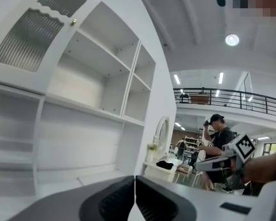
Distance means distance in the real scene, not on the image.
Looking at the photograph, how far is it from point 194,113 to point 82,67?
4508 millimetres

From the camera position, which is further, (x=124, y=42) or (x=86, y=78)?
(x=124, y=42)

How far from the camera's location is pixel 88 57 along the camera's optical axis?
52.1 centimetres

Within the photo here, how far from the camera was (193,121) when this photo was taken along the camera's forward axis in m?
5.05

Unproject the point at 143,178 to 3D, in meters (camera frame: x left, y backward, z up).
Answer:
(-0.006, -0.087, -0.073)

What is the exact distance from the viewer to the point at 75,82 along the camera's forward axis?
558 millimetres

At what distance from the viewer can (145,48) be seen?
0.76 metres

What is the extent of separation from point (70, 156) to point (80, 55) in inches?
25.82

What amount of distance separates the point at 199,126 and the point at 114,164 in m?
5.63

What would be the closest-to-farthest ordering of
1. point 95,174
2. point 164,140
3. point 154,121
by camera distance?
1. point 95,174
2. point 154,121
3. point 164,140

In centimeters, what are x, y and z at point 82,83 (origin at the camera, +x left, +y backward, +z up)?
(37.1, -59.4, 19.6)

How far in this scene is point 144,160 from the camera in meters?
1.32

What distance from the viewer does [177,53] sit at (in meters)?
4.72

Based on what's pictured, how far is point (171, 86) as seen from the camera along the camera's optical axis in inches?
85.58

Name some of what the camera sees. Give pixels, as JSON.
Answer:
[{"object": "person", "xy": [219, 136]}]

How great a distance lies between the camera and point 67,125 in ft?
1.71

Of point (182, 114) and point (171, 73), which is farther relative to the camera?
point (171, 73)

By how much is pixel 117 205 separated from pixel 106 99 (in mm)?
680
